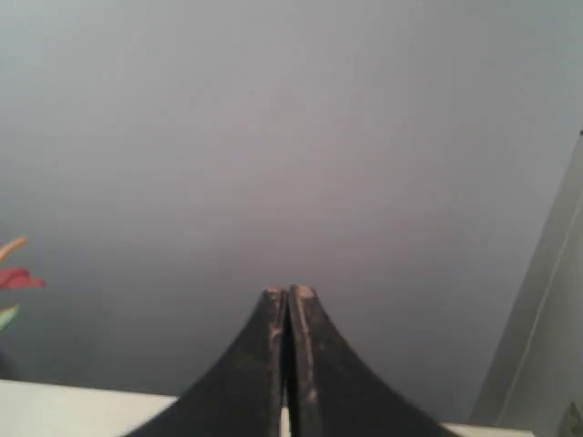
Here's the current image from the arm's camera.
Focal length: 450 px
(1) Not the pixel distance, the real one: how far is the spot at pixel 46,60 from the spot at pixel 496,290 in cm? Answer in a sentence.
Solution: The Euclidean distance from the spot at pixel 46,60 to the spot at pixel 496,290 measures 93.8 cm.
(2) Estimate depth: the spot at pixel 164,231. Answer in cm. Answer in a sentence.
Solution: Along the camera's viewing axis, the spot at pixel 164,231 is 87.8 cm out.
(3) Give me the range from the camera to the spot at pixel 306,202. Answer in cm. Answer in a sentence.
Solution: The camera's distance to the spot at pixel 306,202 comes out to 85.0 cm.
